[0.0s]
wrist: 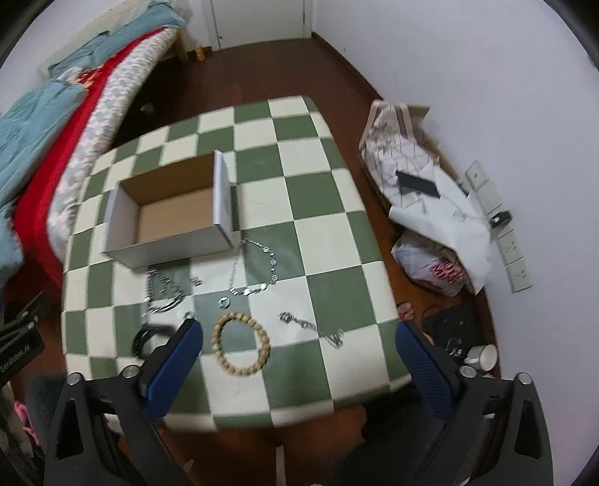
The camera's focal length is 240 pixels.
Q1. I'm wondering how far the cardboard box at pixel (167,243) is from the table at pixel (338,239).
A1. 225 millimeters

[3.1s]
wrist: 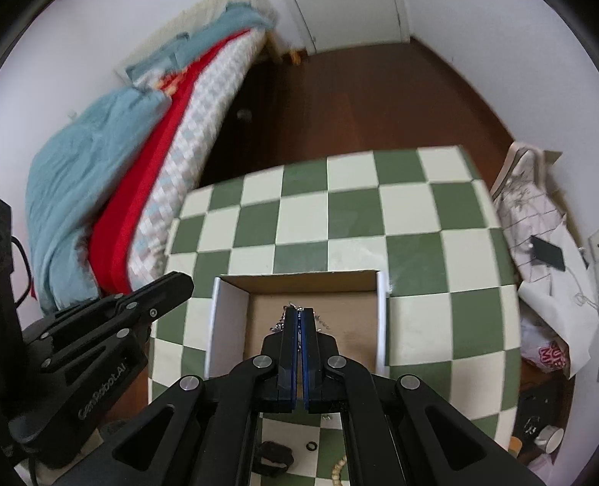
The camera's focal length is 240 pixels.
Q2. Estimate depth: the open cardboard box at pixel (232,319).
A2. 270 millimeters

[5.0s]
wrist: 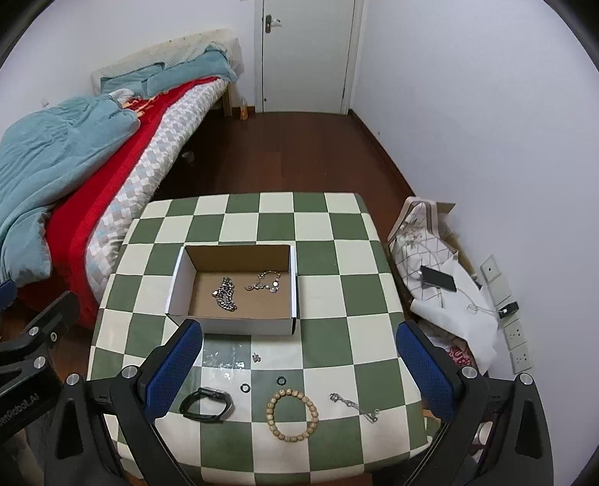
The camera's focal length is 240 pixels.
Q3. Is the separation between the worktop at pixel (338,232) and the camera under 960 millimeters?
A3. yes

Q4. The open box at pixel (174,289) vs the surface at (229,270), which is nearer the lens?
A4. the open box at pixel (174,289)

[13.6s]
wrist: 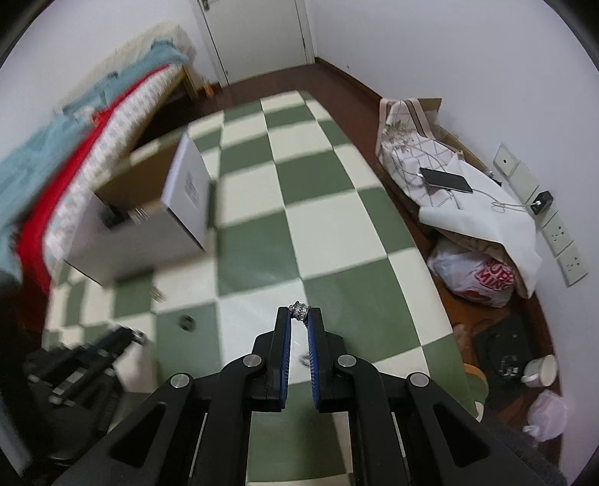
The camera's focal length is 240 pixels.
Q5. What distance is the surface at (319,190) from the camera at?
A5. 243 millimeters

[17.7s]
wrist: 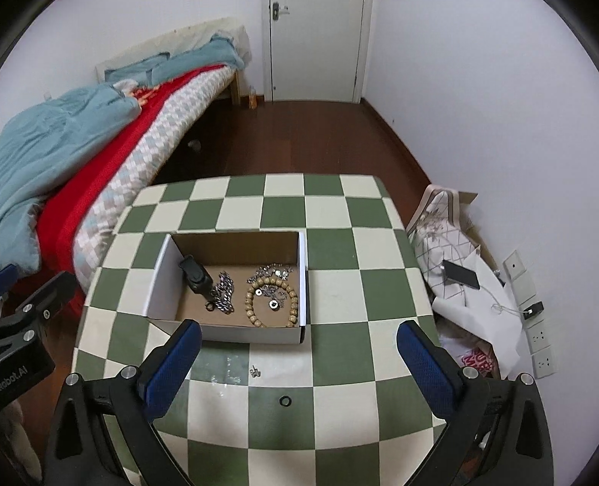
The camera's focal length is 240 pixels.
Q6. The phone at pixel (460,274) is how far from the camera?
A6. 609 millimeters

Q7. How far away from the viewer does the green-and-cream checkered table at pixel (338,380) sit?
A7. 243 millimeters

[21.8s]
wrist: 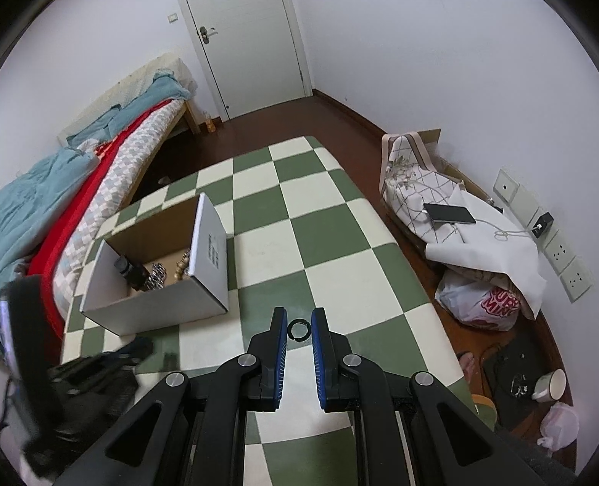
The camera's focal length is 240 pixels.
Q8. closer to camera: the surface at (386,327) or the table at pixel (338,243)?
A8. the surface at (386,327)

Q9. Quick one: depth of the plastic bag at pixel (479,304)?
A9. 453 millimeters

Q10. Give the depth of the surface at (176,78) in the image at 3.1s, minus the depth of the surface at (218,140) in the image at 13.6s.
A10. 737 millimeters

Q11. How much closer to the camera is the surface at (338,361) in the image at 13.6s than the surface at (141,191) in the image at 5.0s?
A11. 500 millimeters

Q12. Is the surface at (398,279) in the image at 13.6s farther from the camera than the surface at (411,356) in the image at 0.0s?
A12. yes

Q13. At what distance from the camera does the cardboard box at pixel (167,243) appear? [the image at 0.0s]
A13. 255 millimeters

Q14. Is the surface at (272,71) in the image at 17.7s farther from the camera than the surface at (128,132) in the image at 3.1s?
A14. yes

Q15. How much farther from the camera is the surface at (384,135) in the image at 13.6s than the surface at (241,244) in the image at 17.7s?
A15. 317 millimeters

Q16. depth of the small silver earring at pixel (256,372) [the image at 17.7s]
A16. 246 millimeters

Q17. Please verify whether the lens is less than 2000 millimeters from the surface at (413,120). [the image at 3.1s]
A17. yes

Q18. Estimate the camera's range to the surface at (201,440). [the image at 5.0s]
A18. 221 millimeters

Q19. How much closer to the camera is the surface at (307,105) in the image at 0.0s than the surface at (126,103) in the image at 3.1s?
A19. 141 millimeters

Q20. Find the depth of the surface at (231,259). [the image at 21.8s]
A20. 276 millimeters

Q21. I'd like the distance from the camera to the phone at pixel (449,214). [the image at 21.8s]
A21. 553 millimeters

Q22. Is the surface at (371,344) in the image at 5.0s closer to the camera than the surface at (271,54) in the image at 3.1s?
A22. yes

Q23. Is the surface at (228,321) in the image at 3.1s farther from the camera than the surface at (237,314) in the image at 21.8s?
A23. yes

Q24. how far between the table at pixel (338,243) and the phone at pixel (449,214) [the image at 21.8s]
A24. 479 millimeters

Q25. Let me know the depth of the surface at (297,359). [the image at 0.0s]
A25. 258 millimeters

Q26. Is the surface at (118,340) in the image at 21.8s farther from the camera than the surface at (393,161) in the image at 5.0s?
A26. no

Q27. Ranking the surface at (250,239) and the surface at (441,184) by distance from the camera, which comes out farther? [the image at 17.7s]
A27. the surface at (441,184)

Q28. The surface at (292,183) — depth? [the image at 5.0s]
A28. 1323 millimeters

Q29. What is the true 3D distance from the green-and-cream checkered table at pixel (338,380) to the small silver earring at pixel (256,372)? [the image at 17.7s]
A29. 99 millimeters

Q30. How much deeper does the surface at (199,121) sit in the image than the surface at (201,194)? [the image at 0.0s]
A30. 81 millimeters

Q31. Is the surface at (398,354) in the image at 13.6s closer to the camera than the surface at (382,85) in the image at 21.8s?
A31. yes

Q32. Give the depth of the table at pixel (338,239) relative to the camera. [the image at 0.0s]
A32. 320 millimeters

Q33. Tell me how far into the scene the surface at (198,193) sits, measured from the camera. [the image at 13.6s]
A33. 234 millimeters

